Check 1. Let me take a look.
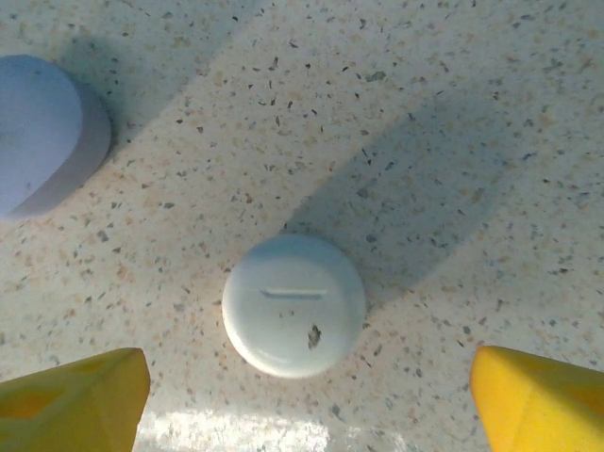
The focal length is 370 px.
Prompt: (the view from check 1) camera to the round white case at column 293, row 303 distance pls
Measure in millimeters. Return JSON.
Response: {"result_mm": 121}

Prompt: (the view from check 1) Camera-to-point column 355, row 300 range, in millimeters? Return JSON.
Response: {"result_mm": 125}

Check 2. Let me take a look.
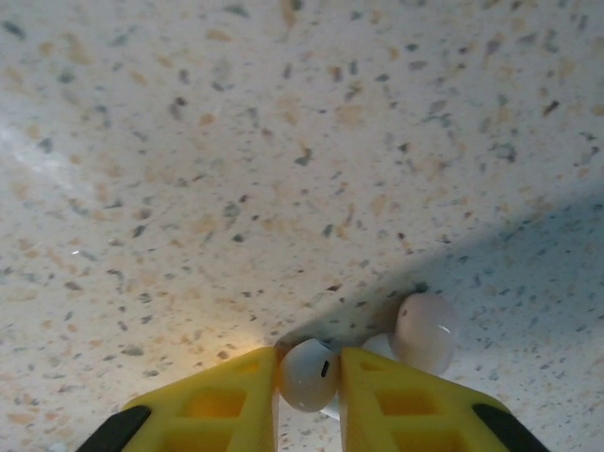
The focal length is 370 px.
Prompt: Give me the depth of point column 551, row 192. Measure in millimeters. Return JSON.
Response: {"result_mm": 87}

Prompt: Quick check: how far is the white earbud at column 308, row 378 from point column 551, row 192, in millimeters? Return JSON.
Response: {"result_mm": 73}

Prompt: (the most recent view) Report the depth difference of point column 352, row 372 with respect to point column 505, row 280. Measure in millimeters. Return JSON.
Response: {"result_mm": -22}

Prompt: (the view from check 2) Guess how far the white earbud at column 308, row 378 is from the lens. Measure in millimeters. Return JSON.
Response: {"result_mm": 88}

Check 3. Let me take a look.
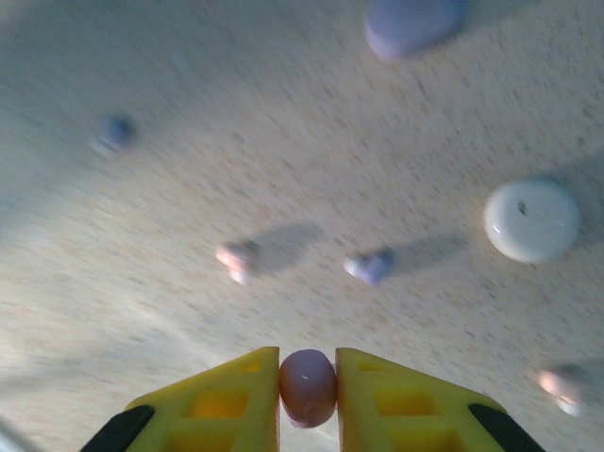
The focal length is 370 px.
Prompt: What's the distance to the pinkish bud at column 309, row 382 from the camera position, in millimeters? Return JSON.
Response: {"result_mm": 84}

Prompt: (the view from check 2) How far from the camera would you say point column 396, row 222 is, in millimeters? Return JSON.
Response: {"result_mm": 82}

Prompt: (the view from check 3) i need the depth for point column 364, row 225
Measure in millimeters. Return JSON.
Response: {"result_mm": 235}

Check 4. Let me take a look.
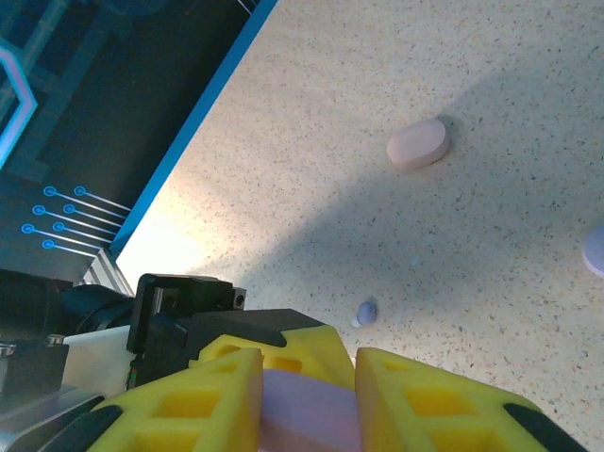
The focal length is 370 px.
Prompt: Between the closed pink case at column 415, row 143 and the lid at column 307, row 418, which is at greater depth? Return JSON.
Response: {"result": "closed pink case"}

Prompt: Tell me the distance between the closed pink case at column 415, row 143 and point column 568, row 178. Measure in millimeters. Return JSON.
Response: {"result_mm": 131}

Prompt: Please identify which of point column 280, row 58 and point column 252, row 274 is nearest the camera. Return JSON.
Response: {"result": "point column 252, row 274"}

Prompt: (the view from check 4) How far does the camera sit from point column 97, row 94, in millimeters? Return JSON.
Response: {"result_mm": 579}

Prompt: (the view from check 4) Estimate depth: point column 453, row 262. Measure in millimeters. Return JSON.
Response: {"result_mm": 331}

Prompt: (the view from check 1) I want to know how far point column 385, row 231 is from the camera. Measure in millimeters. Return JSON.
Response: {"result_mm": 140}

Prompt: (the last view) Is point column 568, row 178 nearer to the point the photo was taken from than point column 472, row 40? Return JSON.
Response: {"result": true}

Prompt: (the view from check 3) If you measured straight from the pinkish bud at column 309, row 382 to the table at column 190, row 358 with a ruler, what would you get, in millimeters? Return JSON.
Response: {"result_mm": 184}

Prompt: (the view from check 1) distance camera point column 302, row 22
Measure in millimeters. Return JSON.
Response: {"result_mm": 139}

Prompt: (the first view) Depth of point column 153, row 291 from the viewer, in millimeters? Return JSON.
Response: {"result_mm": 141}

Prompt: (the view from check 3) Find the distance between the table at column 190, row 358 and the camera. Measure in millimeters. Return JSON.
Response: {"result_mm": 244}

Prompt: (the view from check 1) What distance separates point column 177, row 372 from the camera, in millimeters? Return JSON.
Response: {"result_mm": 142}

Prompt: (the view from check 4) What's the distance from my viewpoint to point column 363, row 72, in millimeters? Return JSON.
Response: {"result_mm": 463}

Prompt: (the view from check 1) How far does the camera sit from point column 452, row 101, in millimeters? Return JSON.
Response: {"result_mm": 139}

